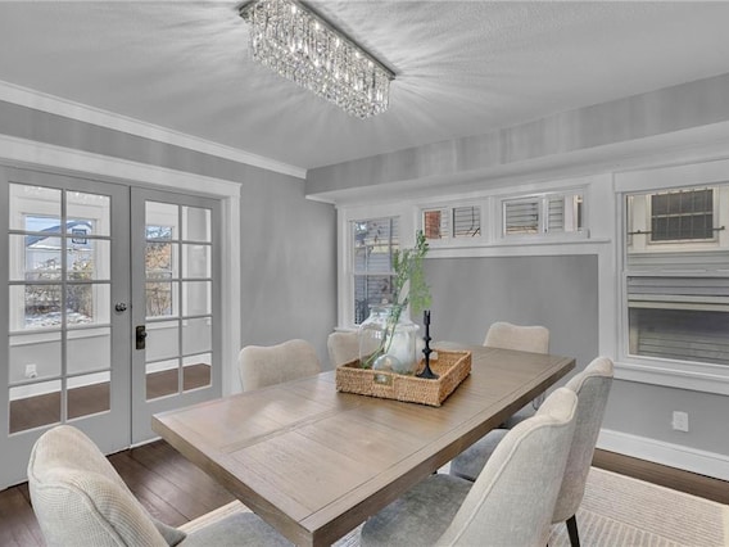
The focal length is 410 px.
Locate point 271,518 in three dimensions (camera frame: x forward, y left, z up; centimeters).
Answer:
(94, 21, -56)

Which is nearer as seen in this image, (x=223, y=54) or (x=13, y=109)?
(x=223, y=54)

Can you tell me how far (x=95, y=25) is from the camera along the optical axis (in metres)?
1.88

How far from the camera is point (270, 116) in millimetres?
2910

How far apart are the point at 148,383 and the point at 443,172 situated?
9.70ft

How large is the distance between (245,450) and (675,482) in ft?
9.35

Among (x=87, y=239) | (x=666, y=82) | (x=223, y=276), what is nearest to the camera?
(x=666, y=82)

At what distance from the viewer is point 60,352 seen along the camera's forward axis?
9.44 ft

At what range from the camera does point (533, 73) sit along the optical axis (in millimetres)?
2254

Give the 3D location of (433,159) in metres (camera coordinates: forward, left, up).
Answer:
(3.47, -0.59, 0.97)

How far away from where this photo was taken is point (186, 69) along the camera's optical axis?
7.43 feet

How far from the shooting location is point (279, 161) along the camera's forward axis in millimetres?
4041

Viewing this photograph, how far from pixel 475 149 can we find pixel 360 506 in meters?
2.91

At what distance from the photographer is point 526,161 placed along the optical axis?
9.92 feet

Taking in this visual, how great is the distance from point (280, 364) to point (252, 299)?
1784 mm

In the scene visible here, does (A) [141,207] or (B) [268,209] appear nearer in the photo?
(A) [141,207]

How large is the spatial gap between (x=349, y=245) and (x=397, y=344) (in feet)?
10.2

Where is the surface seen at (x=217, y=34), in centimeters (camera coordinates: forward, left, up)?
(194, 69, 113)

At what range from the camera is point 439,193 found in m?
3.94

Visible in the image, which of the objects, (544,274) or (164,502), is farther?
(544,274)

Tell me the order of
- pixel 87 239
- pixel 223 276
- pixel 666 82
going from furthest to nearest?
pixel 223 276 > pixel 87 239 > pixel 666 82

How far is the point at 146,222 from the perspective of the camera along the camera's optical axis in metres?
3.29

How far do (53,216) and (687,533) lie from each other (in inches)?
167
